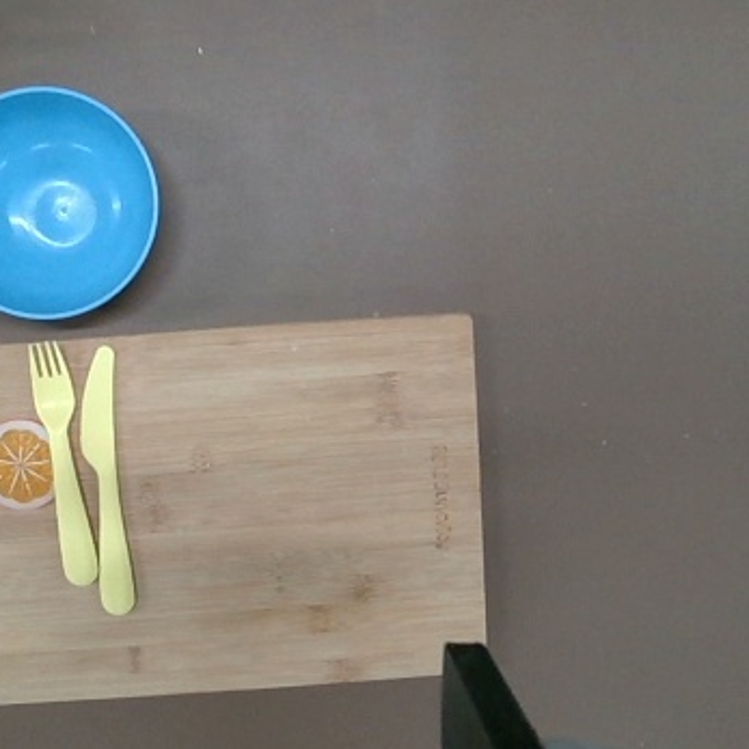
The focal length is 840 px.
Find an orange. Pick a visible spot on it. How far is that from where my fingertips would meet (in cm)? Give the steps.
Where the fingertips would meet: at (198, 662), depth: about 16.4 cm
Orange: at (16, 454), depth: about 53.3 cm
Ahead = object depth - fingertip depth = 53.3 - 16.4 = 36.9 cm
Right of the fingertips: about -13.9 cm
Down from the fingertips: about 0.7 cm
Straight-line distance = sqrt(ahead^2 + right^2 + down^2) = sqrt(36.9^2 + (-13.9)^2 + 0.7^2) = 39.4 cm
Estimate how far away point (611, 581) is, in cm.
55.9
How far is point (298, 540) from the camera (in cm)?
54.2
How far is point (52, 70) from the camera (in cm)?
53.2
